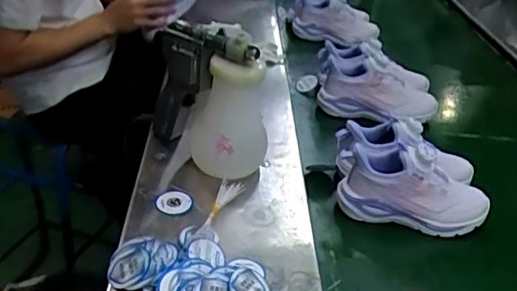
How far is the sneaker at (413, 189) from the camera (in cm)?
74.8
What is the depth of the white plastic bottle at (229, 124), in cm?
73.2
